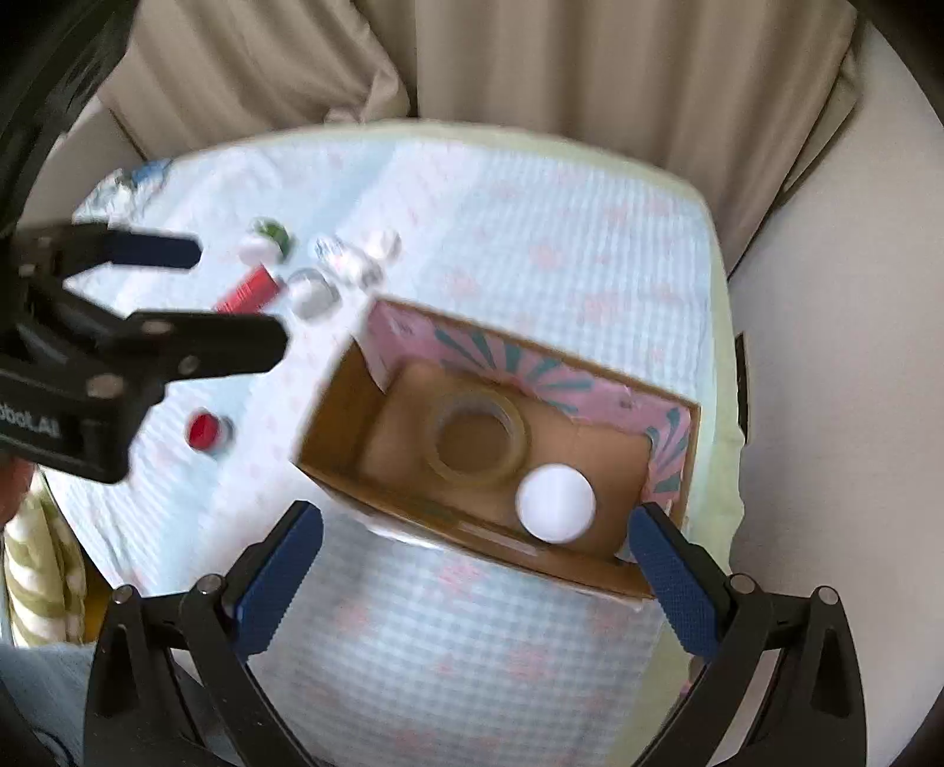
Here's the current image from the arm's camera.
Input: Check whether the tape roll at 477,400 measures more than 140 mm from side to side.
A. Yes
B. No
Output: B
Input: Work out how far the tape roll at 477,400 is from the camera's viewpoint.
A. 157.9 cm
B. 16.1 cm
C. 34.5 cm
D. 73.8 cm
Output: C
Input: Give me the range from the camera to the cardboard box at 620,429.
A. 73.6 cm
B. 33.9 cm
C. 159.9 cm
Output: B
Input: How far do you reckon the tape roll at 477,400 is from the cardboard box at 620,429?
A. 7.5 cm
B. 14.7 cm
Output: B
